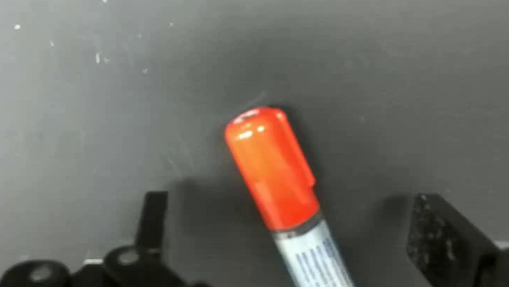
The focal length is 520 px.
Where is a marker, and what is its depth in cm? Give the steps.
Position in the image: (262, 141)
Edge pixels: (272, 235), (321, 213)
Span in the image = √((321 − 272)² + (235 − 213)²) = 54 px
Real span ≈ 1.7 cm
Distance from the camera = focal length × real span ÷ span in the image = 520 × 1.7 ÷ 54 = 16.4 cm
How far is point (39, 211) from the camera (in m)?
0.181
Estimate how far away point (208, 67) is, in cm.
16.4
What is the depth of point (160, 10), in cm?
16.1
